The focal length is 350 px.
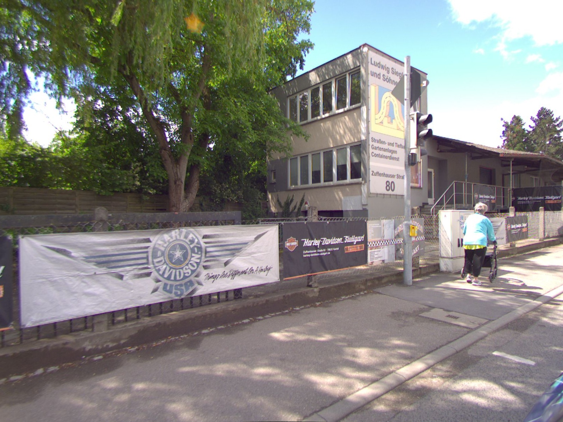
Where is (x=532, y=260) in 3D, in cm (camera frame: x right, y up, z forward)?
(681, -129, 942)

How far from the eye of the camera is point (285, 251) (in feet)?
16.7

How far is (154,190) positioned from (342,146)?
8.42 meters

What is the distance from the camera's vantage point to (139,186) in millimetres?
13665

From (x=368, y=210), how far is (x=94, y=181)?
10.6 metres

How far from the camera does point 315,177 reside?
21507 millimetres

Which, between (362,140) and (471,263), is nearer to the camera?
(471,263)

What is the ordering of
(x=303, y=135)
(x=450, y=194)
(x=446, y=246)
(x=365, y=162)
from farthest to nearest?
(x=450, y=194)
(x=303, y=135)
(x=365, y=162)
(x=446, y=246)

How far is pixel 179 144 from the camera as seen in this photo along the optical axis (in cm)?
1350

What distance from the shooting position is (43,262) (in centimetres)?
333

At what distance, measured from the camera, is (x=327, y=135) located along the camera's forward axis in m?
16.7

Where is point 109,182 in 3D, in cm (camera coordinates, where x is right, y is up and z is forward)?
(-598, 94, 1220)

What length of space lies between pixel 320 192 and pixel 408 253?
10662 millimetres

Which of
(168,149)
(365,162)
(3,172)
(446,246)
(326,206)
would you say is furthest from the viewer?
(326,206)

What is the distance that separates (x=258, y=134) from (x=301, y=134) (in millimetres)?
3451

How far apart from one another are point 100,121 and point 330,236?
43.0ft

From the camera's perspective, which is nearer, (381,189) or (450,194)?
(381,189)

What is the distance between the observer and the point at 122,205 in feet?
42.6

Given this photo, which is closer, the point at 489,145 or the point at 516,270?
the point at 516,270

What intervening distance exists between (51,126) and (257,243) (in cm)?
1279

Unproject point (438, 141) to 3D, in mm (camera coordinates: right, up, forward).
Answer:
(8428, 3565, 18550)

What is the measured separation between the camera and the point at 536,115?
70.4 metres

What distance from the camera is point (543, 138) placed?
68.8 metres
